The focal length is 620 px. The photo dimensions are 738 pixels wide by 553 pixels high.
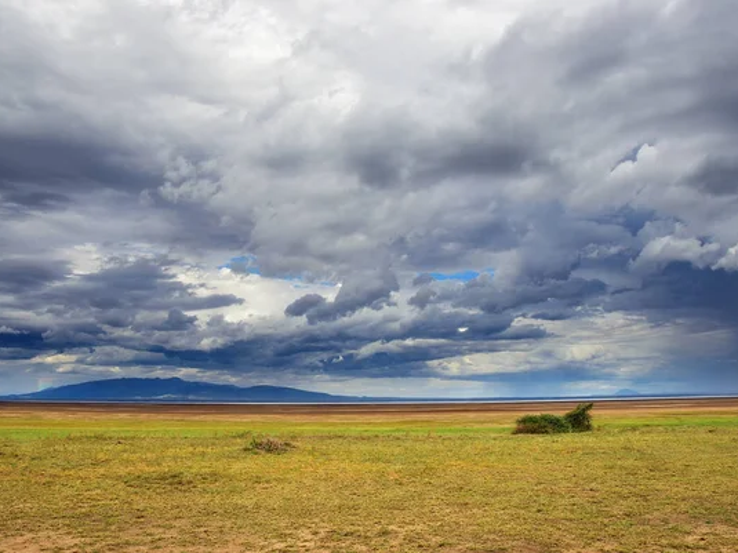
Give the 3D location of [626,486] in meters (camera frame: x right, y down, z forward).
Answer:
(10.79, 8.79, 25.97)

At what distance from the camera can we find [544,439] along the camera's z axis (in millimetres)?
49097

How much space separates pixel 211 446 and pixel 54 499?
73.9 feet

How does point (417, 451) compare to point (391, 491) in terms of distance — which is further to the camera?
point (417, 451)

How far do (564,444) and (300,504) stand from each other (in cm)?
2725

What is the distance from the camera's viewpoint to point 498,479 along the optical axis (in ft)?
93.7

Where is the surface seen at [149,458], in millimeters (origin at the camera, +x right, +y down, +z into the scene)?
(-13490, 11234, 38102)

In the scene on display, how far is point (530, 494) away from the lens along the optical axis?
24.4 metres

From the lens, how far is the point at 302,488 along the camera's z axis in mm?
26748

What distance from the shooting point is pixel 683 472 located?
2946 centimetres

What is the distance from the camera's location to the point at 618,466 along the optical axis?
3203 centimetres

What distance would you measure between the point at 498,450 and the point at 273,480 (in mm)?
17915

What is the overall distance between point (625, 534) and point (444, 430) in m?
46.1

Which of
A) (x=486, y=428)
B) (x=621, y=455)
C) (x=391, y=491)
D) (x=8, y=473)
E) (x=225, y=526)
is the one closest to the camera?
(x=225, y=526)

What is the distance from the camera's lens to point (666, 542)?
16.8 meters

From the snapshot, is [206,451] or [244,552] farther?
[206,451]

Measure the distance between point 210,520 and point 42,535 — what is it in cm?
495

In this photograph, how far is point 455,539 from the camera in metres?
17.4

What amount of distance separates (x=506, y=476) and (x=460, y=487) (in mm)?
3921

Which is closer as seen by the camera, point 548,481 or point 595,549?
point 595,549

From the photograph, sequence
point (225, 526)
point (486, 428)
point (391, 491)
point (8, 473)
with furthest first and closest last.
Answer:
point (486, 428) → point (8, 473) → point (391, 491) → point (225, 526)

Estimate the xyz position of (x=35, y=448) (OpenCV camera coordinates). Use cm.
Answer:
(-2260, 1171, 4191)

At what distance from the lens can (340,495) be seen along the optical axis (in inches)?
975
